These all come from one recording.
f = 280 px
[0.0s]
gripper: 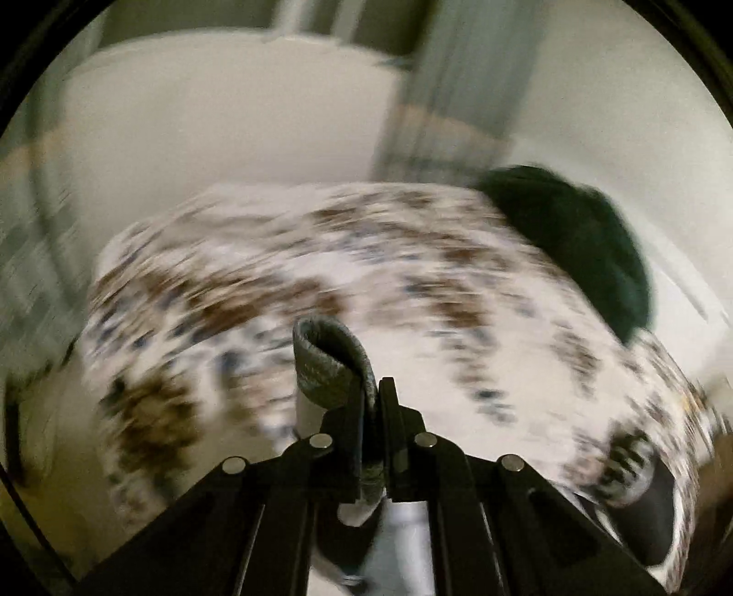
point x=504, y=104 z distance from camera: 45.3 in
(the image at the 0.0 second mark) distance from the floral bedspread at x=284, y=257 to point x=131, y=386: 13.9 in
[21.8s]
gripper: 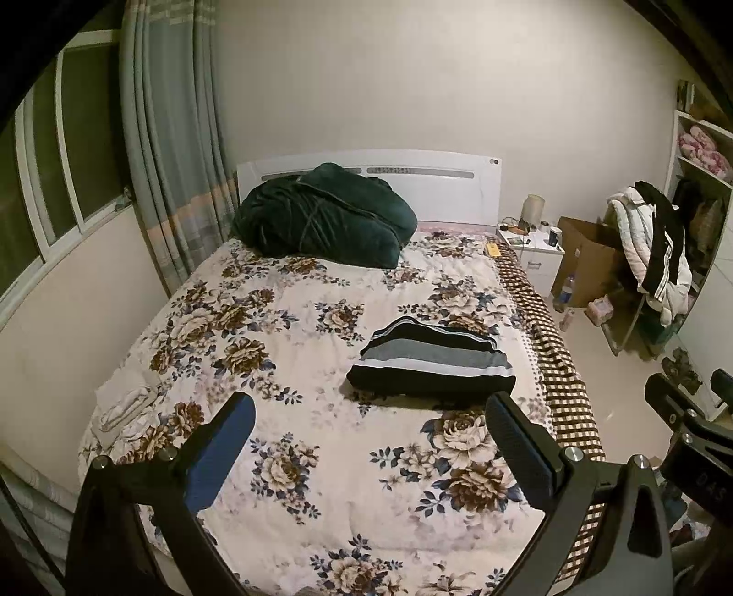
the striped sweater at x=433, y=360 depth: 27.7 in
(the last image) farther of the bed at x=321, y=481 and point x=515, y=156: point x=515, y=156
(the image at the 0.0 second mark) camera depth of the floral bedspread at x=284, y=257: 20.0 in
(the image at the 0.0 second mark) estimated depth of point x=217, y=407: 11.5 in
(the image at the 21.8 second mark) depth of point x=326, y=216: 48.4 in
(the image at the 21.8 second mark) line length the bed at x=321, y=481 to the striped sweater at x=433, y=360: 16.1 in
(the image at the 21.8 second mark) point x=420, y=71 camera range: 45.8 in
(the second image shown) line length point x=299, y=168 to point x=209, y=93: 33.3 in
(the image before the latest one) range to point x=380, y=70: 31.4 in
